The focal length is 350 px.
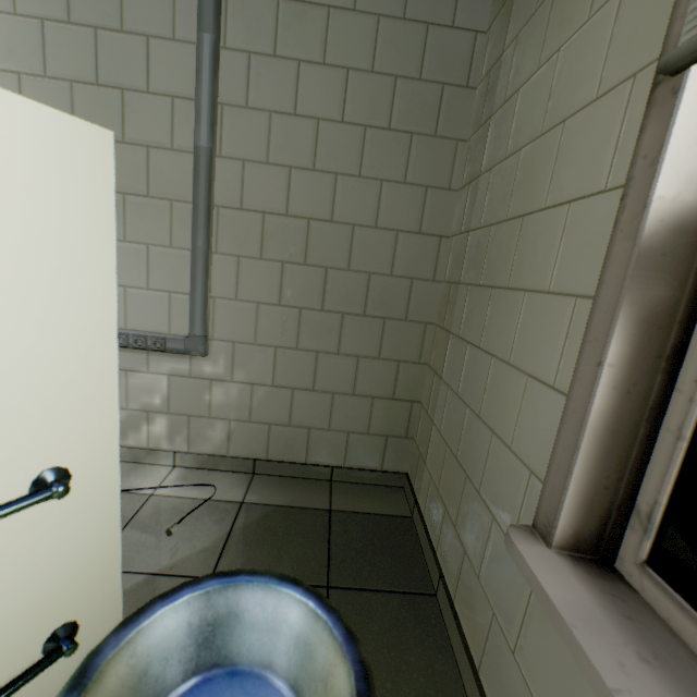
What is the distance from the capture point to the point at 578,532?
0.84 meters

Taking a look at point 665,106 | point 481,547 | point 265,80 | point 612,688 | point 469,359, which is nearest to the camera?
point 612,688

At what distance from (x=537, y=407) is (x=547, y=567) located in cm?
40

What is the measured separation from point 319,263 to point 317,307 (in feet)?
0.84

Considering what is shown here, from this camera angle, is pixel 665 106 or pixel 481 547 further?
pixel 481 547

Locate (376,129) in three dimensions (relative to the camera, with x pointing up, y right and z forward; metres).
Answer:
(1.17, 0.15, 1.85)

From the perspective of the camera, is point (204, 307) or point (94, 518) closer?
point (94, 518)

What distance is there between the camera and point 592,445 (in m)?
0.80

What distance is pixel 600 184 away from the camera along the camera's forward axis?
33.7 inches

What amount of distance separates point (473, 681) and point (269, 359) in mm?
1662

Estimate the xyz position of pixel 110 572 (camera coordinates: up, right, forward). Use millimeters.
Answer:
(-470, -500, 732)

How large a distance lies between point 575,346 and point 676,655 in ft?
2.01

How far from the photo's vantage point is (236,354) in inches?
82.4

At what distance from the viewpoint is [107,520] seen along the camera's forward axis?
0.70 metres

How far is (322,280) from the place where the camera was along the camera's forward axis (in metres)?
2.01

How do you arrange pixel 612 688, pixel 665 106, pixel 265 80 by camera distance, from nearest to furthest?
pixel 612 688 → pixel 665 106 → pixel 265 80

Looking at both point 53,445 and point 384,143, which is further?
point 384,143

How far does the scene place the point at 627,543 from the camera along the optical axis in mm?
790

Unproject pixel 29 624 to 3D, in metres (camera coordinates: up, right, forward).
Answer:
(-0.49, -0.56, 0.62)

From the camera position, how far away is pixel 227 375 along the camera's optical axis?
6.95 ft

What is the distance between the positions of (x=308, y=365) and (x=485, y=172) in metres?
1.36

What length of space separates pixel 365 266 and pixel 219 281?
842 mm

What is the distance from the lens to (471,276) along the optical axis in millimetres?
1611
